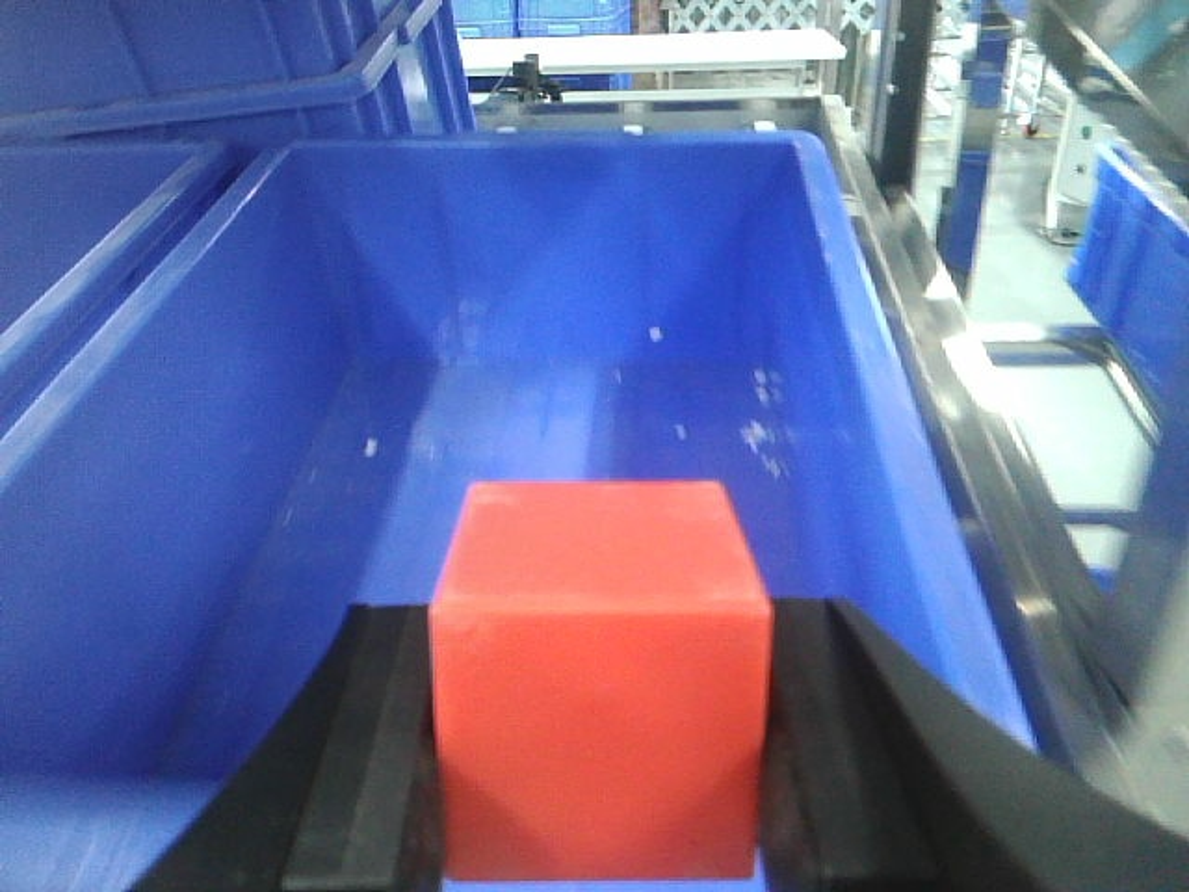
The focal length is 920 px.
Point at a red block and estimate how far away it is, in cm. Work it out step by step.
Pixel: (601, 614)
Edges: (434, 682), (768, 679)
Size in the image = √((768 − 434)² + (682 − 679)²) = 334 px
Physical size ≈ 3.5 cm
Distance from the camera = focal length × physical size ÷ size in the image = 920 × 3.5 ÷ 334 = 9.6 cm
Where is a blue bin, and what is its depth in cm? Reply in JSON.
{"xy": [394, 324], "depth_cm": 65.4}
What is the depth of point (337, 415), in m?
0.621
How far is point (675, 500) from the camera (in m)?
0.113
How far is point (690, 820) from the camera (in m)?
0.101
